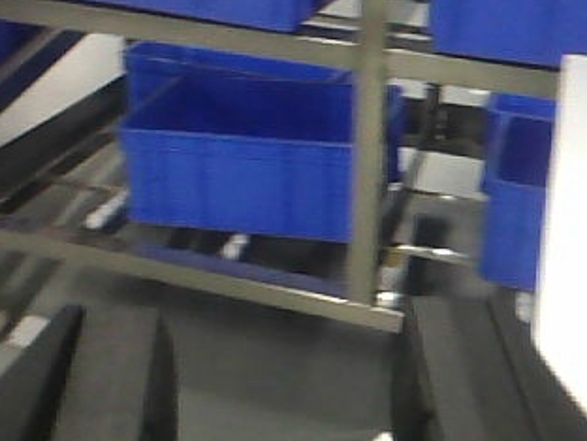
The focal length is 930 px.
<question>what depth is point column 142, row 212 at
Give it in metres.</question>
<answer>1.486</answer>
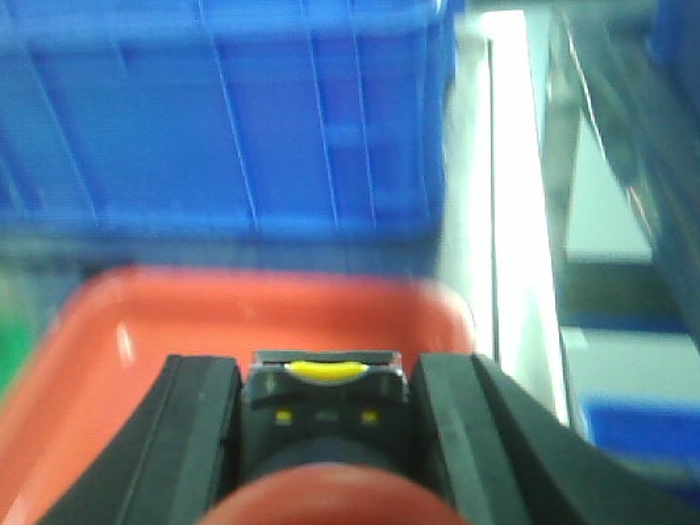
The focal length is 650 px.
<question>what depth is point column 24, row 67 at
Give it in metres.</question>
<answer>0.445</answer>
